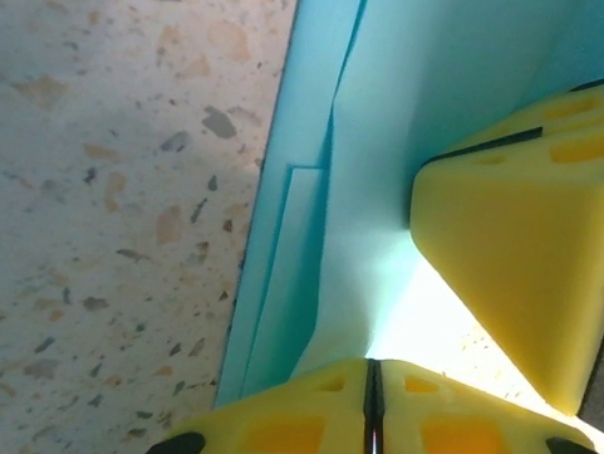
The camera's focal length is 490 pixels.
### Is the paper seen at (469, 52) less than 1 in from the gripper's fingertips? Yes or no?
No

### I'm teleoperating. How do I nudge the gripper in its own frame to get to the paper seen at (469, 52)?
0.6 in to the right, 2.3 in up, 0.8 in forward

